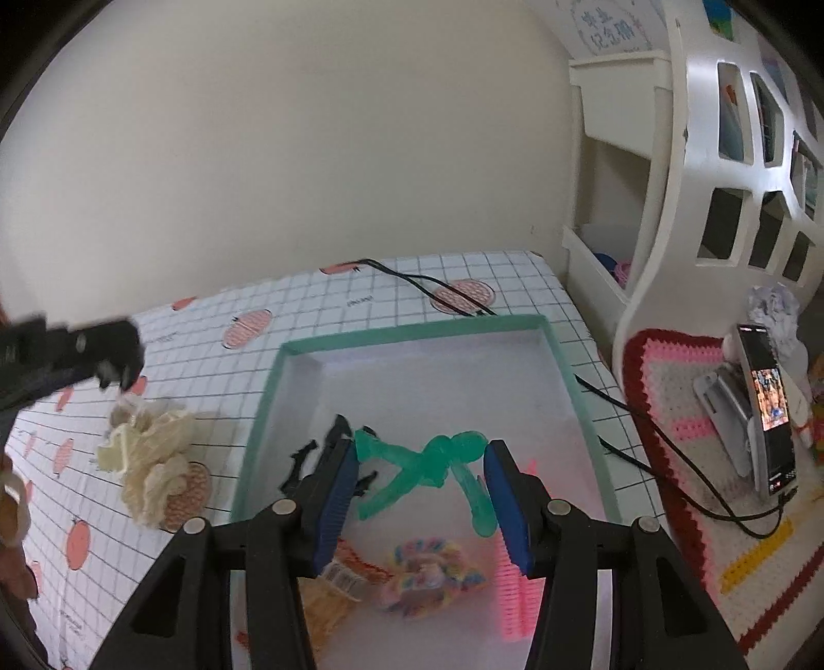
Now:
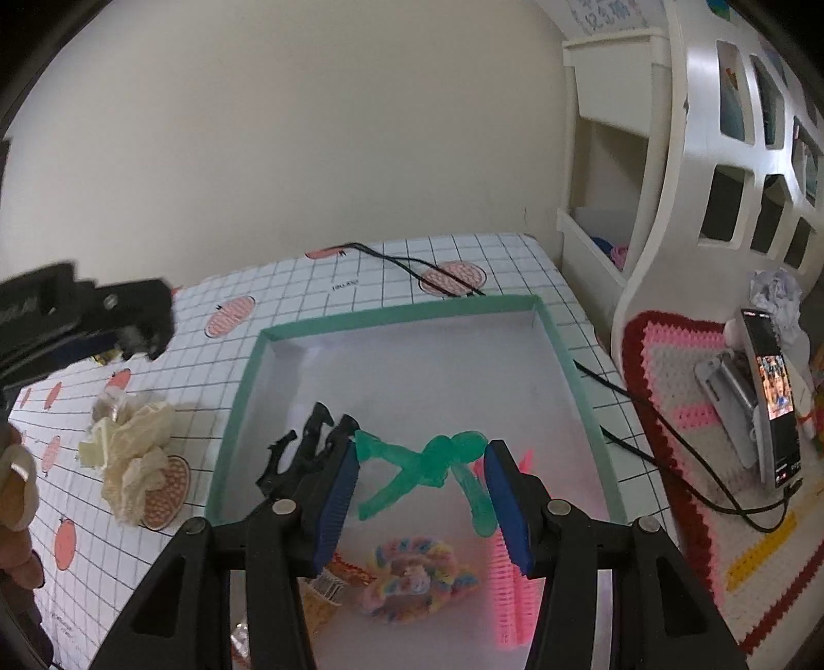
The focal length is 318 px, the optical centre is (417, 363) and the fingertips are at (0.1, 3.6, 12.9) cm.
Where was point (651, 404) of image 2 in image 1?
[650, 417]
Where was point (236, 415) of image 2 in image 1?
[259, 425]
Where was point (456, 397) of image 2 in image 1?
[465, 409]
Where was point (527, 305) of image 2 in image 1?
[534, 325]
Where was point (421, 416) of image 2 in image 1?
[431, 425]
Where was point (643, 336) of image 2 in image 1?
[643, 352]
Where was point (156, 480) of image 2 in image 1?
[178, 485]
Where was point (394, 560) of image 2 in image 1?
[410, 559]
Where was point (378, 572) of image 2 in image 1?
[396, 570]
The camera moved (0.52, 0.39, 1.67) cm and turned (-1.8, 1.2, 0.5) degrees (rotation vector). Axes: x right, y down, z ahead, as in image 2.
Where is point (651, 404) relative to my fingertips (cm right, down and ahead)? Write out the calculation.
In image 1: (650, 417)
Lens distortion: too large to triangulate
Depth ≈ 19.6 cm
Right of the camera ≈ 18.2 cm
Down from the camera ≈ 3.2 cm
Offset = (right, down, depth) − fingertips = (18.2, 3.2, 19.6) − (0.1, 3.6, 12.9) = (18.1, -0.4, 6.7) cm
Between the fingers? no
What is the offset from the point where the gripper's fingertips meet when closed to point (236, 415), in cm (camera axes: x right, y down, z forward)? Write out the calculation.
In image 1: (259, 425)
Lens distortion: too large to triangulate
Depth ≈ 19.4 cm
Right of the camera ≈ -12.7 cm
Down from the camera ≈ 3.7 cm
Offset = (right, down, depth) − fingertips = (-12.7, 3.7, 19.4) − (0.1, 3.6, 12.9) = (-12.8, 0.1, 6.5) cm
Between the fingers? no
